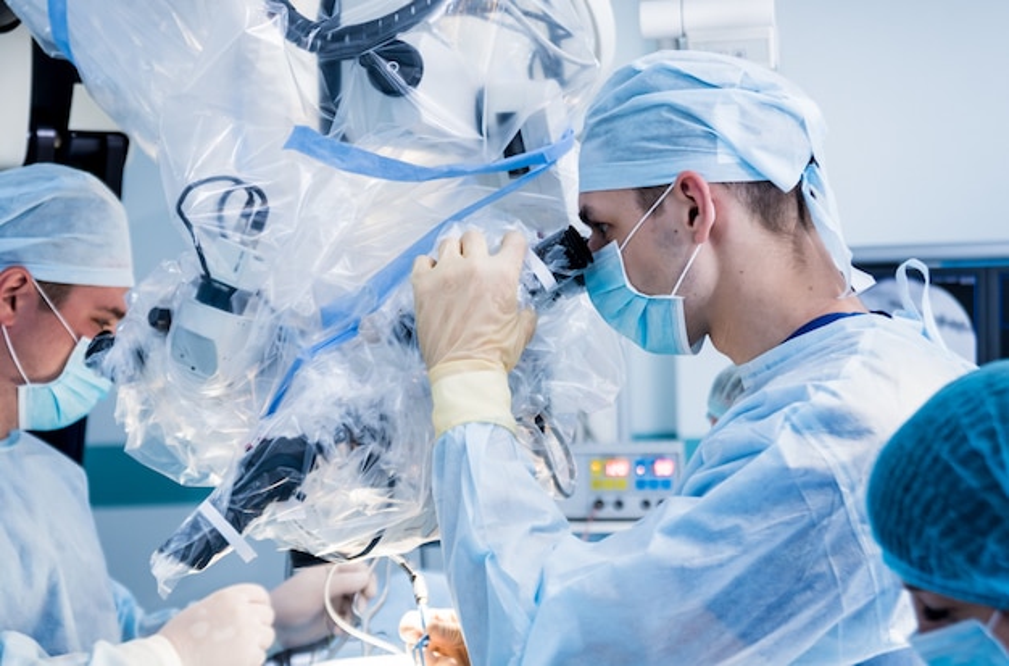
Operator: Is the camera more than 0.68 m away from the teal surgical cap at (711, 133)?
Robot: Yes.
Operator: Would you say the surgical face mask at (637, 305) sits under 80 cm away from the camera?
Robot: No.
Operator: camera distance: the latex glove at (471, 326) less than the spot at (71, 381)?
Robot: Yes.
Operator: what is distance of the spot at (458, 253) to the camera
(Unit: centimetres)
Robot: Approximately 142.3 cm.
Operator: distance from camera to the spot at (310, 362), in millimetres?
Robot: Approximately 1418 mm.
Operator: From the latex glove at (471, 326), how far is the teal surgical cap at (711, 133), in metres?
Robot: Approximately 0.278 m.
